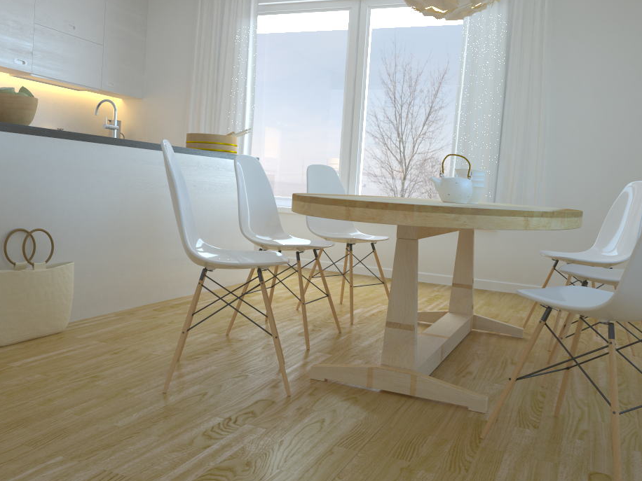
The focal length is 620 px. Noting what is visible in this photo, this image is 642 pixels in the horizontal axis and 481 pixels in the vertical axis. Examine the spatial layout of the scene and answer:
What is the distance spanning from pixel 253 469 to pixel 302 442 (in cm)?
23

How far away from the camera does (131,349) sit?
2724 mm

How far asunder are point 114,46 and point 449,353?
464cm

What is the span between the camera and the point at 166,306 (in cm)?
367

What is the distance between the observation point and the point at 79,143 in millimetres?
3064

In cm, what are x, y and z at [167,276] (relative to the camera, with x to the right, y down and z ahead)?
(-95, 22, 383)

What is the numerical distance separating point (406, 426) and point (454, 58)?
3.91 metres

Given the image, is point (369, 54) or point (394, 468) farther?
point (369, 54)

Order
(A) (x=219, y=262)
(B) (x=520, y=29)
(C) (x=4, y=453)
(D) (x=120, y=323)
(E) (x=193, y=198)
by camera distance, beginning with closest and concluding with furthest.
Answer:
(C) (x=4, y=453), (A) (x=219, y=262), (D) (x=120, y=323), (E) (x=193, y=198), (B) (x=520, y=29)

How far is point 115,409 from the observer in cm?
204

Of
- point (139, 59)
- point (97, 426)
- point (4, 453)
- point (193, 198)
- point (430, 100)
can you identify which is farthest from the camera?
point (139, 59)

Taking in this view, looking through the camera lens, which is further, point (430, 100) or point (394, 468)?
point (430, 100)

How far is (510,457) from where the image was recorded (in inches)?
73.2

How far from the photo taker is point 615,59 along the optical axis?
15.2 ft

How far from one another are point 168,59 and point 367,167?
2.40m

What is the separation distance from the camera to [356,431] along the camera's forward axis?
6.49 feet

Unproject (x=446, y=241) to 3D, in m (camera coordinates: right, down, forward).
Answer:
(1.06, 0.00, 5.23)

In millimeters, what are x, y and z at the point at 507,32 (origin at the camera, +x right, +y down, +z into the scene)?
(1495, -1666, 4891)

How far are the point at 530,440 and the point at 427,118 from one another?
3.73 metres

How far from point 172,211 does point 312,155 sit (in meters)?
2.22

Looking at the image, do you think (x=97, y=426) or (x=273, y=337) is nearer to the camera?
(x=97, y=426)

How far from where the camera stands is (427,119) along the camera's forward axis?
5.32 m

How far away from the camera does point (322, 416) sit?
2.08 metres
